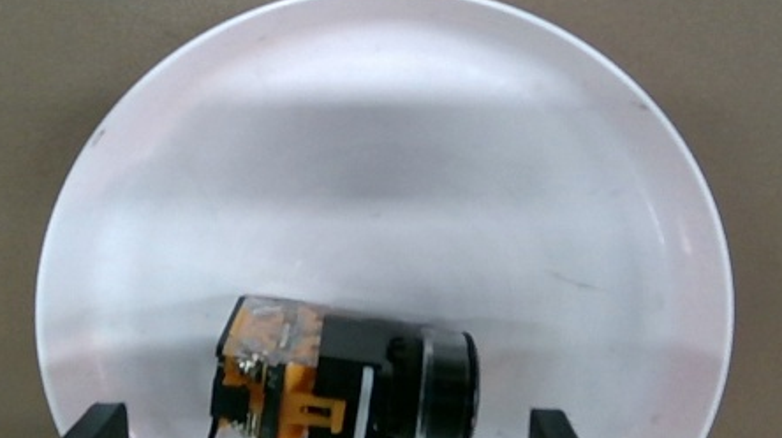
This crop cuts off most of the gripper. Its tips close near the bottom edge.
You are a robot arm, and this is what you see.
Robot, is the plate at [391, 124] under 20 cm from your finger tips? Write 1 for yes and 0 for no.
1
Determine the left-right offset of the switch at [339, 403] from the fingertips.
0.1 cm right.
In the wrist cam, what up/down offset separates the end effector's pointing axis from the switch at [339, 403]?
0.4 cm up.
